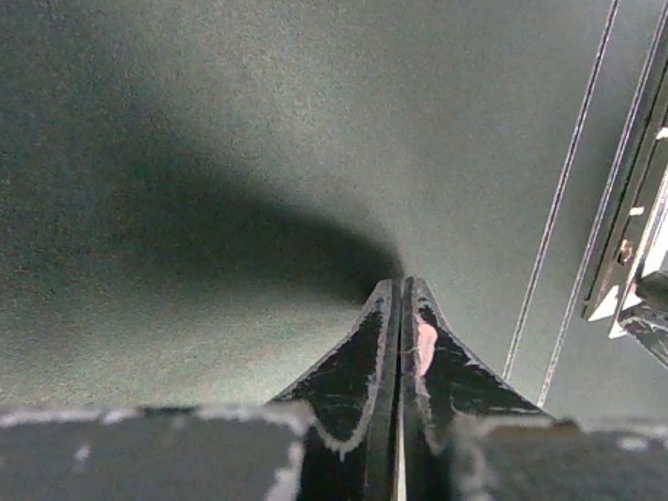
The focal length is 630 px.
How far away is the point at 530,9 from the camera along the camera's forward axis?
129 mm

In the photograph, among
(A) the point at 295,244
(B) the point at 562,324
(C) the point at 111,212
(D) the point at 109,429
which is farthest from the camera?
(B) the point at 562,324

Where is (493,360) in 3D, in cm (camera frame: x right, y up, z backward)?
(4.7, -3.3, -18.4)

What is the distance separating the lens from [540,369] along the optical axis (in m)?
0.200

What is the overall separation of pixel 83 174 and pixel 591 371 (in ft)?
0.596

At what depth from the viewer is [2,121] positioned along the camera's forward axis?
0.095m

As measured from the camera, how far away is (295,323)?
0.464 feet

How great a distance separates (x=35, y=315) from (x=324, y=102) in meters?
0.062

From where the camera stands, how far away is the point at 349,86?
11.8 centimetres

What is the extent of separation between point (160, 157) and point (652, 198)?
0.472ft

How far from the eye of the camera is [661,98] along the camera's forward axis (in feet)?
0.535

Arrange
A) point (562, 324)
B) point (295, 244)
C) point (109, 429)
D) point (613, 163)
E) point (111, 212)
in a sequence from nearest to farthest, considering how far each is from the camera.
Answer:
point (109, 429), point (111, 212), point (295, 244), point (613, 163), point (562, 324)

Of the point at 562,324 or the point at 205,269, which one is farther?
the point at 562,324

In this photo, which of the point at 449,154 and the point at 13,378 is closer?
the point at 13,378

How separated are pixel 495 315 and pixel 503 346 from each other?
0.014 m

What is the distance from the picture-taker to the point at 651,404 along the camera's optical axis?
25.6cm

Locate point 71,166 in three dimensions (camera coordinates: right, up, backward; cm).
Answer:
(-4.1, 1.3, -10.3)

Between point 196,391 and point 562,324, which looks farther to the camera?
point 562,324

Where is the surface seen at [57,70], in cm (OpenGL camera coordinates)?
(-4.0, 2.6, -9.5)

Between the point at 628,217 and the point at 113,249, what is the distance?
0.145 m

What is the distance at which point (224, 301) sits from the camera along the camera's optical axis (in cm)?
13.0

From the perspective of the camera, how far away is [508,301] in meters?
0.174

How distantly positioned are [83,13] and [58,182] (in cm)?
2.6
